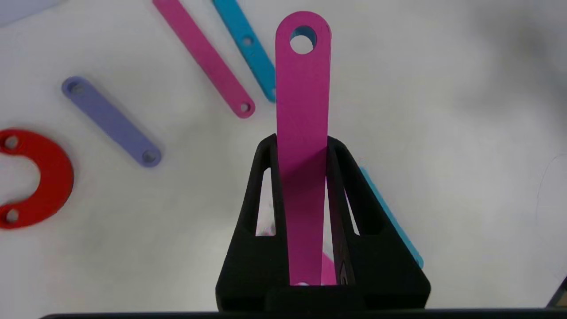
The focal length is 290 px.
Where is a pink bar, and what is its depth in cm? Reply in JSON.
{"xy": [302, 69], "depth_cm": 10.8}
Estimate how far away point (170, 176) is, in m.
0.23
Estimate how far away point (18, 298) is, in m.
0.19
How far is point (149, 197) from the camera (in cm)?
22.2
